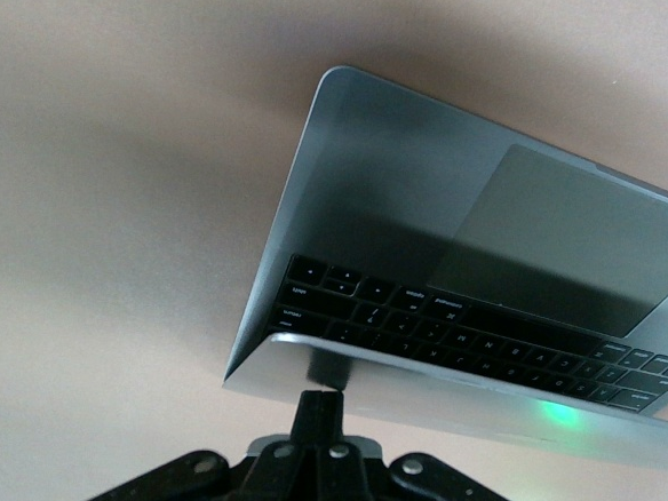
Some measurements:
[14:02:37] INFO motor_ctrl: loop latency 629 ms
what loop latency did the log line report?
the log reported a loop latency of 629 ms.
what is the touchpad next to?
the keyboard
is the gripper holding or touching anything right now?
it doesn't look like it's holding anything, though its tip is right by the edge of the laptop's lid.
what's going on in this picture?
a partly open grey laptop with black keys sits on a plain pale surface, with a black gripper at the bottom edge and a green glow on the laptop's lid.
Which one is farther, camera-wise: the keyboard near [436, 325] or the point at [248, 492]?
the keyboard near [436, 325]
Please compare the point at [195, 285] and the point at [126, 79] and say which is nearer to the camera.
the point at [126, 79]
